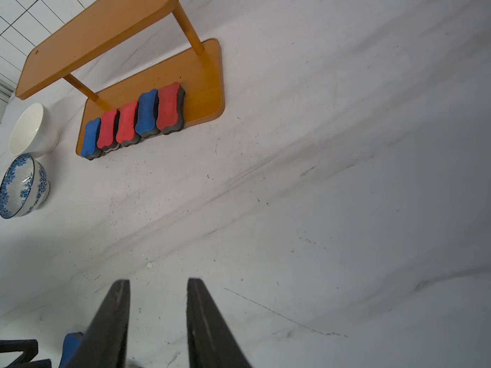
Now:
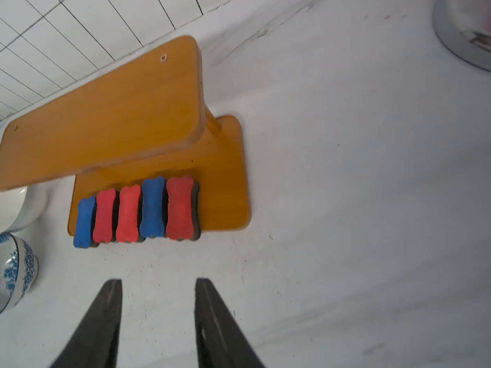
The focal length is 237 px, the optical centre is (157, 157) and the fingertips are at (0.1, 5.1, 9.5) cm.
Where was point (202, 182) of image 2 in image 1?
[187, 90]
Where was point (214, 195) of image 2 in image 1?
[196, 97]
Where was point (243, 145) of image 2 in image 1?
[221, 60]
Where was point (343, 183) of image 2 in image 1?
[294, 68]
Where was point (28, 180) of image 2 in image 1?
[47, 77]
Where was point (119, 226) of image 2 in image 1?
[119, 131]
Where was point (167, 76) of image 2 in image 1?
out of view
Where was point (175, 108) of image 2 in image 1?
out of view
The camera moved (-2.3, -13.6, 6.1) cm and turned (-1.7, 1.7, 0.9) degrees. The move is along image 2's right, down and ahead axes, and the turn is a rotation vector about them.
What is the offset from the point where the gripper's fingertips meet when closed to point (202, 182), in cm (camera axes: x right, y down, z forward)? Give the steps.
In image 1: (187, 90)
Lens distortion: small, but non-square pixels can throw off triangulation
Depth by eye ≈ 30.0 cm
Right of the camera ≈ 5.6 cm
Down from the camera ≈ 2.9 cm
From the fingertips = (right, down, depth) − fingertips = (5.6, 2.9, 30.0) − (0.1, 5.1, 9.5) = (5.5, -2.2, 20.5) cm
Between the fingers? no
